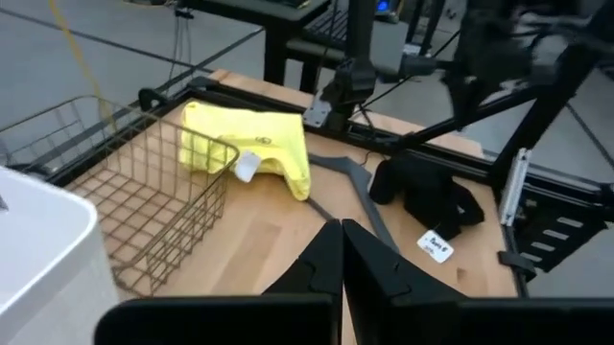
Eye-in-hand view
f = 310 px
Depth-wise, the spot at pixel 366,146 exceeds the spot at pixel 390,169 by 152 millimeters.
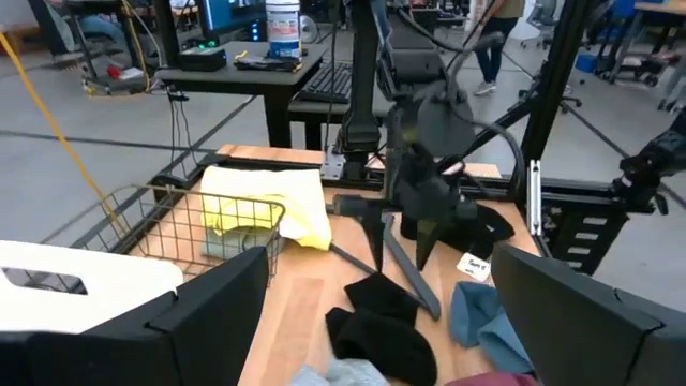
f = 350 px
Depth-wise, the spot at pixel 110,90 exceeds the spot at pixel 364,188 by 3339 millimeters.
